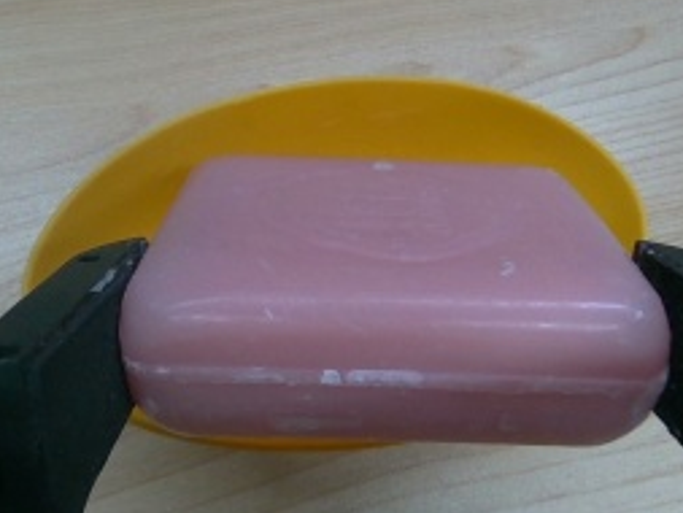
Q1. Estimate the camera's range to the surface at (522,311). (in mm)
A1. 75 mm

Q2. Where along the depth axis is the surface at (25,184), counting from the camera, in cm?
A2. 16.9 cm

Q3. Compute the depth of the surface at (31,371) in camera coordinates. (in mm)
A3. 62 mm

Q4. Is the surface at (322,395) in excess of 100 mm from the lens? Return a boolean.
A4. False

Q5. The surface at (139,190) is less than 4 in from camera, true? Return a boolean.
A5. False

